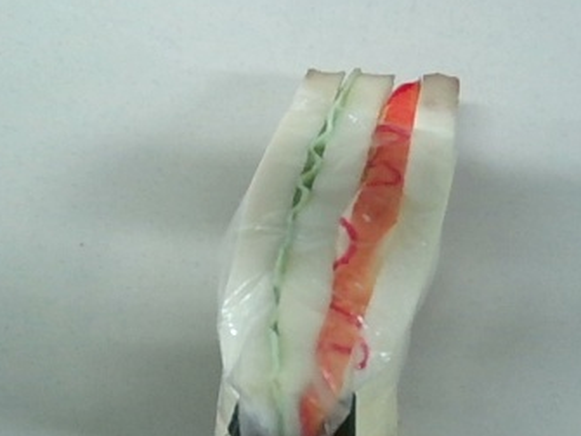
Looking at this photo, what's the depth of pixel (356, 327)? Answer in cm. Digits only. 14.2
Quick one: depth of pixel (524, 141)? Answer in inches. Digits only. 9.3
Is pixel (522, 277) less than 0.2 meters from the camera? No
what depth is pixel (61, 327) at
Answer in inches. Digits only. 10.0
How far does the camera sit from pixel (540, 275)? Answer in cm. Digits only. 24.8
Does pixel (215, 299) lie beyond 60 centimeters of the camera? No
